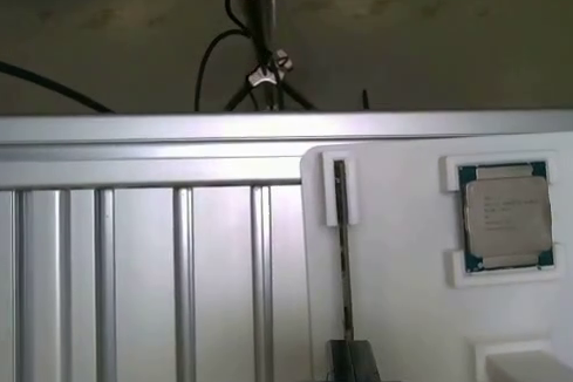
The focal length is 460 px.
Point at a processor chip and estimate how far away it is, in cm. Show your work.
Position in the image: (505, 197)
Opposite edges: (503, 165), (510, 268)
Apparent size = √((510 − 503)² + (268 − 165)²) = 103 px
Physical size ≈ 5.0 cm
Depth = focal length × physical size ÷ apparent size = 460 × 5.0 ÷ 103 = 22.3 cm
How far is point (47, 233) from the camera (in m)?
0.228
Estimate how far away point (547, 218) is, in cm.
22.3
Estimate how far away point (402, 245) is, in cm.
23.2
